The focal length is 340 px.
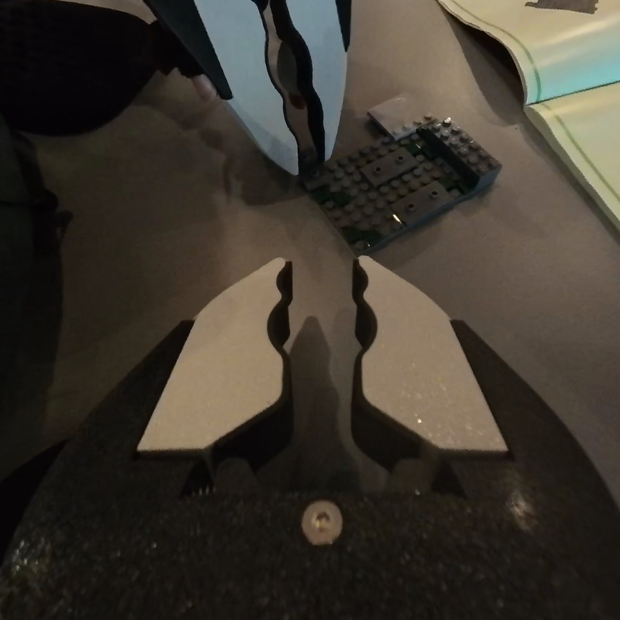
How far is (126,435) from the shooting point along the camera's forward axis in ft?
0.225

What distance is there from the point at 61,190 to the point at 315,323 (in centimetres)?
19.4

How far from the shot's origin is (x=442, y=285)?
0.173 m

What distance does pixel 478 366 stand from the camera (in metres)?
0.080

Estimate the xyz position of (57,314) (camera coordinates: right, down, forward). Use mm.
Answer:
(-137, 0, 191)

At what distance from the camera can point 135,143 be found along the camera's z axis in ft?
0.766

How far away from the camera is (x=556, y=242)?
175 millimetres

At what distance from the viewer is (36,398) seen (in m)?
0.176

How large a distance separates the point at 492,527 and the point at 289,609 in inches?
1.17

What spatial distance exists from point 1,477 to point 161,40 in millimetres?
212

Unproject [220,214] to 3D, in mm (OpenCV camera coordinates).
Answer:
(-54, -60, 204)

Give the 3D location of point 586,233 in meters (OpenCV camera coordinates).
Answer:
(0.149, -0.043, 0.175)

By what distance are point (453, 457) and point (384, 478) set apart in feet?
0.309

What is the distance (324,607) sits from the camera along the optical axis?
4.5 cm

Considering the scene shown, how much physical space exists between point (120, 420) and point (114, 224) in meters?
0.178

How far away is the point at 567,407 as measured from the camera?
0.148m

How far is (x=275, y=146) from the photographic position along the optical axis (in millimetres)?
179

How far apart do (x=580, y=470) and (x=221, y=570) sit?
6.1 cm
